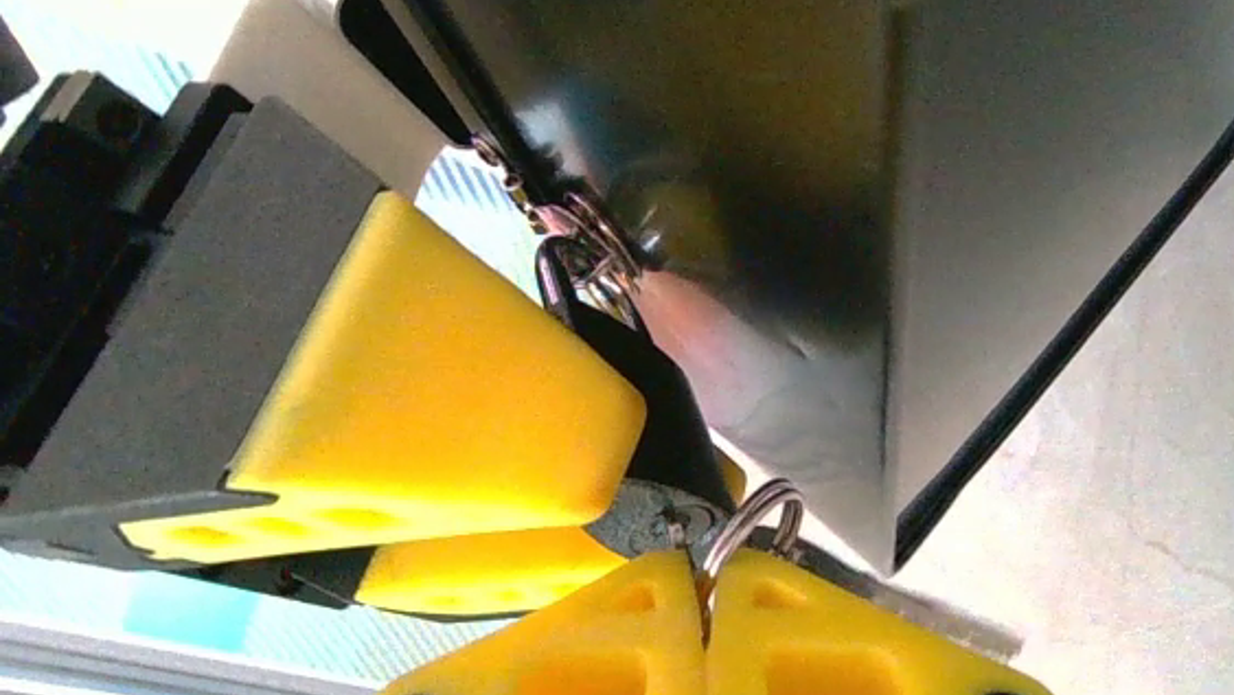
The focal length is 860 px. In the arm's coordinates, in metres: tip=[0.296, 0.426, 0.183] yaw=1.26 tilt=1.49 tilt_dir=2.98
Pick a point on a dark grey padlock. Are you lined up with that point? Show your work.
Dark grey padlock: at (663, 400)
Going straight down, the gripper lands at: (705, 599)
Gap right in the image: about 0.006 m, ignoring height (the point only appears left of the landing spot because of the viewpoint)
Gap up in the image: about 0.022 m
Image right, in the arm's axes = (cos(yaw), sin(yaw)) = (cos(1.26), sin(1.26)) = (0.306, 0.952)
Image up, in the arm's axes = (-sin(yaw), cos(yaw)) = (-0.952, 0.306)
Move = gap right * image right + gap up * image up = 0.006 * (0.306, 0.952) + 0.022 * (-0.952, 0.306) = (-0.019, 0.012) m
Target = tip + move = (0.296, 0.426) + (-0.019, 0.012) = (0.277, 0.438) m
Length of the move = sqrt((-0.019)^2 + 0.012^2) = 0.022 m
Lined up (within 0.02 m)? 0.022 >= 0.02, so no
